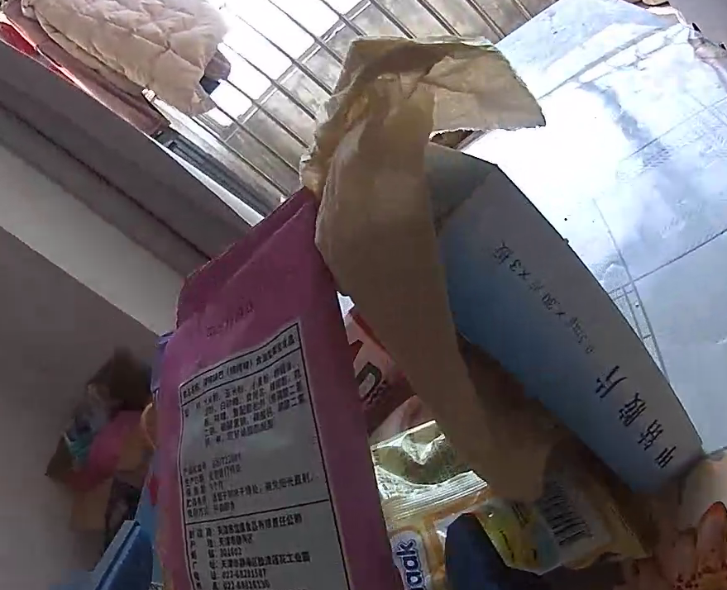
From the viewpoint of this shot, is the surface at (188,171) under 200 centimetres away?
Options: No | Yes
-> Yes
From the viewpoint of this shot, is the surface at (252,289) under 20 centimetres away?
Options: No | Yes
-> Yes
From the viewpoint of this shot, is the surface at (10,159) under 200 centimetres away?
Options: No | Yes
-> Yes
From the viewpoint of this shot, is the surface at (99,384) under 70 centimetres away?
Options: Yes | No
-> No
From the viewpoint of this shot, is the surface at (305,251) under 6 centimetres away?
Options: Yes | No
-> No
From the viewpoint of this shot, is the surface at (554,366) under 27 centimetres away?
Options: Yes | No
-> Yes
